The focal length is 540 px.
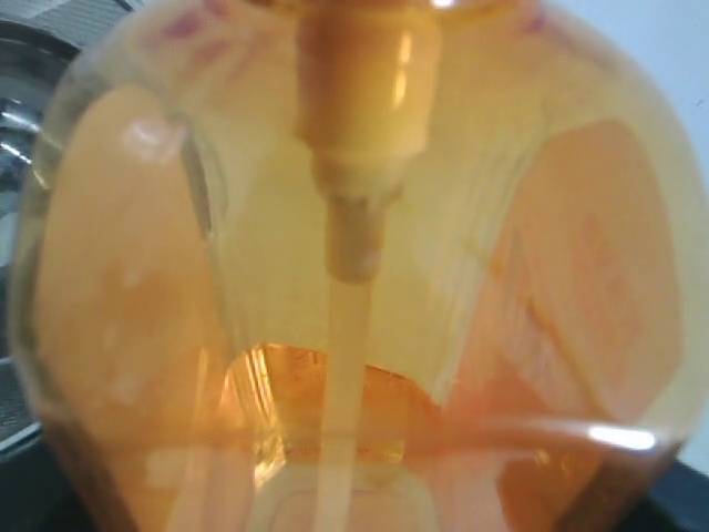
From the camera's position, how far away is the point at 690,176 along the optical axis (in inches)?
13.03

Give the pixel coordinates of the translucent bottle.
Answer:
[355,288]

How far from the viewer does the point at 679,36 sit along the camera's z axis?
299 millimetres

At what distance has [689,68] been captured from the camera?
1.004 feet

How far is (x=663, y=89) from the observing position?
0.320 metres

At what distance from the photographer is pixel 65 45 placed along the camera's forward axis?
0.214 meters

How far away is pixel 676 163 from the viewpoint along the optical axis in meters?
0.331
